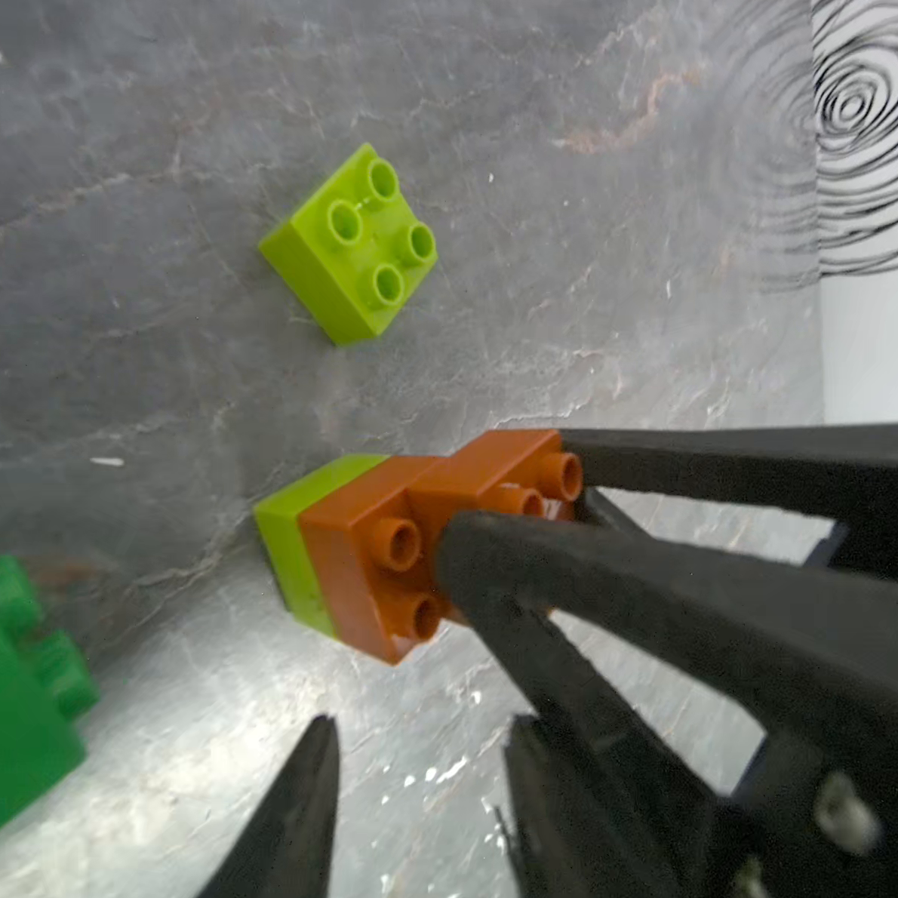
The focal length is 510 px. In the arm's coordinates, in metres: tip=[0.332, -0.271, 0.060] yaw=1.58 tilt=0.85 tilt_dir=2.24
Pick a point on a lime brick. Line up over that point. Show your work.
Lime brick: at (287, 525)
Going straight down, the gripper lands at: (293, 663)
Gap right in the image ≈ -0.011 m
Gap up in the image ≈ 0.036 m
Image right, in the arm's axes = (cos(yaw), sin(yaw)) = (cos(1.58), sin(1.58)) = (-0.009, 1.000)
Image up, in the arm's axes = (-sin(yaw), cos(yaw)) = (-1.000, -0.009)
Move = gap right × image right + gap up × image up = -0.011 × (-0.009, 1.000) + 0.036 × (-1.000, -0.009) = (-0.036, -0.011) m
Target = tip + move = (0.332, -0.271) + (-0.036, -0.011) = (0.296, -0.282) m
Length of the move = √((-0.036)² + (-0.011)²) = 0.038 m
Lined up to begin with (within 0.02 m)? 0.038 ≥ 0.02, so no
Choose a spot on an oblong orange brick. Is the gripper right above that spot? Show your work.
Oblong orange brick: at (355, 549)
Going straight down, the gripper lands at: (293, 663)
Gap right in the image ≈ -0.008 m (measured parallel to the ground, though from here the point appears right of the landing spot)
Gap up in the image ≈ 0.033 m
Image right, in the arm's axes = (cos(yaw), sin(yaw)) = (cos(1.58), sin(1.58)) = (-0.009, 1.000)
Image up, in the arm's axes = (-sin(yaw), cos(yaw)) = (-1.000, -0.009)
Move = gap right × image right + gap up × image up = -0.008 × (-0.009, 1.000) + 0.033 × (-1.000, -0.009) = (-0.033, -0.008) m
Target = tip + move = (0.332, -0.271) + (-0.033, -0.008) = (0.299, -0.279) m
Length of the move = √((-0.033)² + (-0.008)²) = 0.034 m
Lined up (within 0.02 m)? 0.034 ≥ 0.02, so no
